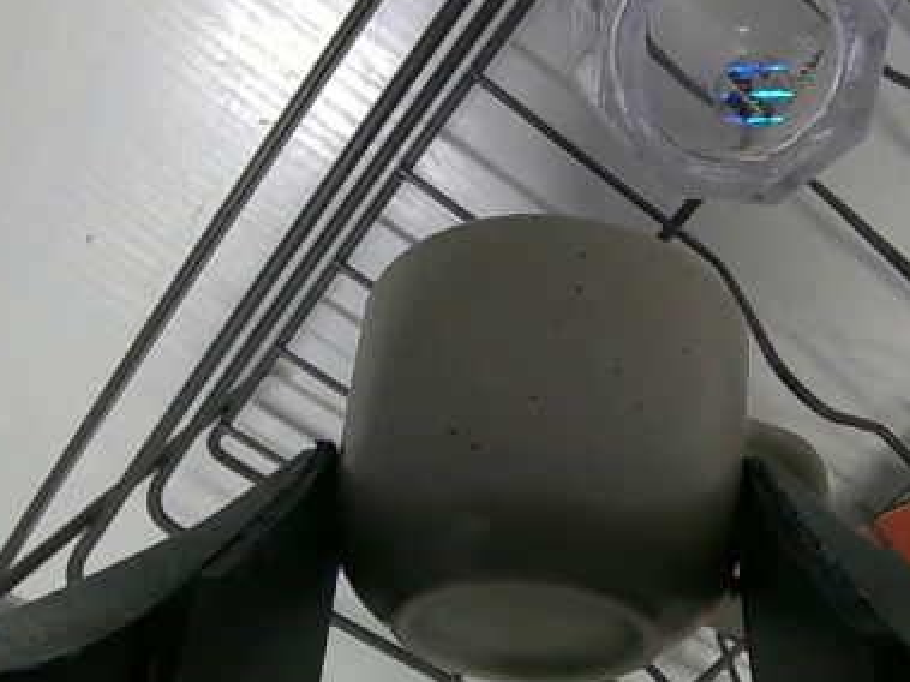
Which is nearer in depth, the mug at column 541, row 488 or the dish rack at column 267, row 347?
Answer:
The mug.
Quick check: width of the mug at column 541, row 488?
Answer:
0.056 m.
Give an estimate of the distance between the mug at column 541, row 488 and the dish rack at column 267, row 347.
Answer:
0.180 m.
